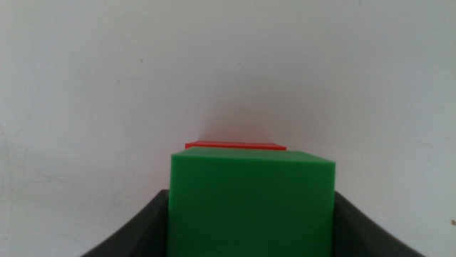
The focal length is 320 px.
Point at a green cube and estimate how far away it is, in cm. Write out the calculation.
Position in the image: (252, 195)
Endpoints: (168, 201), (333, 208)
Size in pixels = √((333 - 168)² + (208 - 201)²) = 165 px
Real size ≈ 5.2 cm
Depth = focal length × real size / size in pixels = 320 × 5.2 / 165 = 10.1 cm
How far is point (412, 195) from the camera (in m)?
0.213
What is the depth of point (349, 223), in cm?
9.1
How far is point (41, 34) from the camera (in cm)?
20.9
